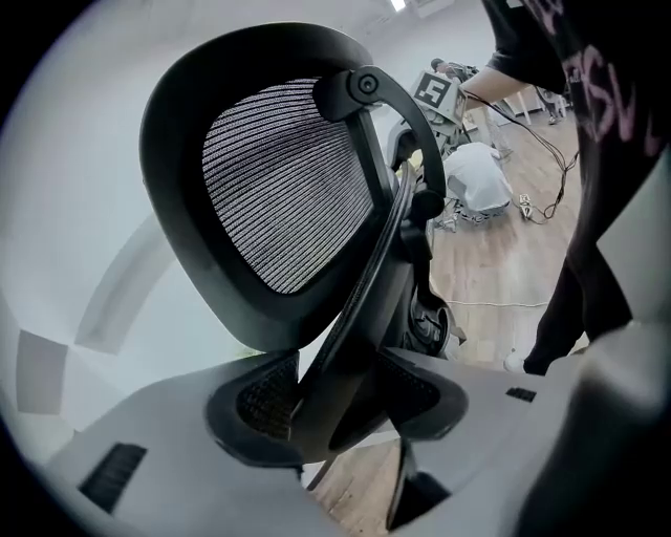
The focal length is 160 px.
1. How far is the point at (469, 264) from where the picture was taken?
1024 millimetres
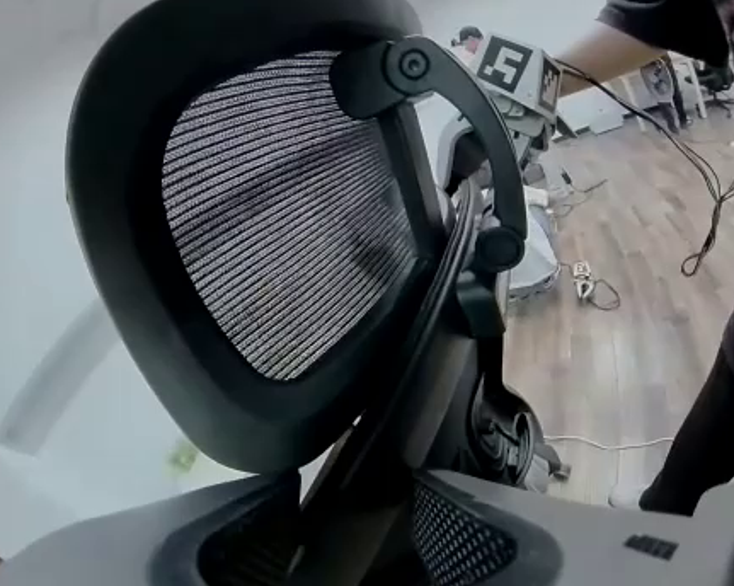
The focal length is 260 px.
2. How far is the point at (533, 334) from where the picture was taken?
1212 millimetres
